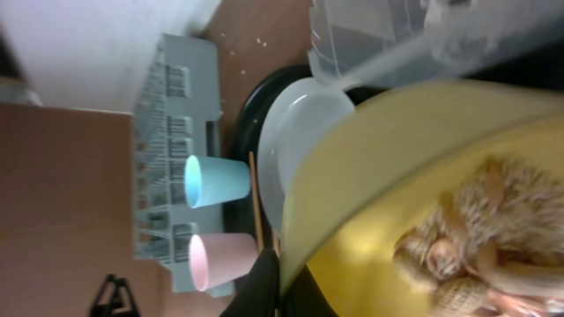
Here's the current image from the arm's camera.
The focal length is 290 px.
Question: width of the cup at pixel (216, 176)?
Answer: 6.4 cm

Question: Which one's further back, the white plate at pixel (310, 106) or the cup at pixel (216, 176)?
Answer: the cup

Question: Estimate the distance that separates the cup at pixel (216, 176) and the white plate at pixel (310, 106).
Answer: 16.6 cm

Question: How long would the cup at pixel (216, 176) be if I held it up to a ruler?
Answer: 10.3 cm

